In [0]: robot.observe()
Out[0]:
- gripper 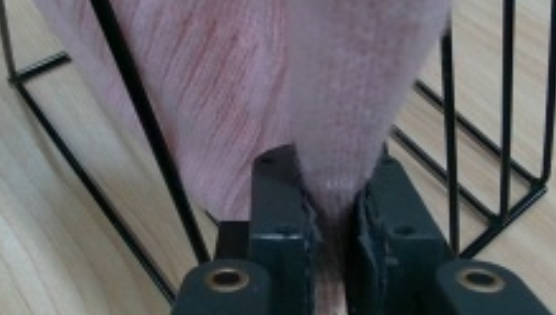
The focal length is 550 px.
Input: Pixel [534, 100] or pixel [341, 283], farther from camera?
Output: pixel [534, 100]
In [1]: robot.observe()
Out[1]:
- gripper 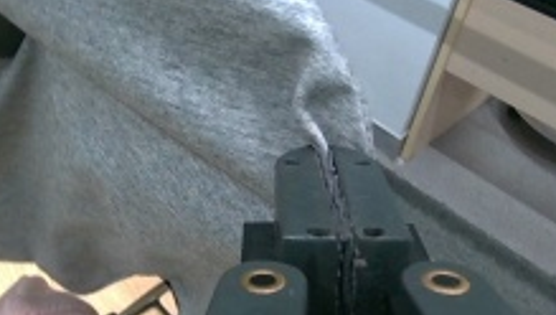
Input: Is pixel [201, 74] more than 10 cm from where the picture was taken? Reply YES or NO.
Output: YES
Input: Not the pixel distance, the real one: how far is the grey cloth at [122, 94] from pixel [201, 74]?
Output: 2.9 cm
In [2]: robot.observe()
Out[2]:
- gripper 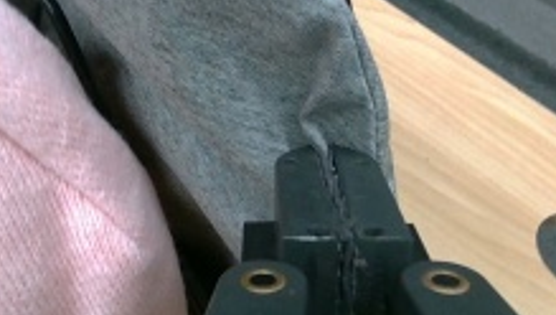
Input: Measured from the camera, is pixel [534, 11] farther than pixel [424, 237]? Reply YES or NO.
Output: YES
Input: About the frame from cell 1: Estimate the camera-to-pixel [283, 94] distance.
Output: 13.6 cm
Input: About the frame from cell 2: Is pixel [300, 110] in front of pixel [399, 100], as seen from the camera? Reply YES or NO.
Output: YES
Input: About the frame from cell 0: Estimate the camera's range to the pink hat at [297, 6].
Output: 7.0 cm
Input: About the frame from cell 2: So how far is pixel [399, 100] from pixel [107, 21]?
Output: 26.5 cm
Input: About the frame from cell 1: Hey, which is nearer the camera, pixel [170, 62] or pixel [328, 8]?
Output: pixel [170, 62]
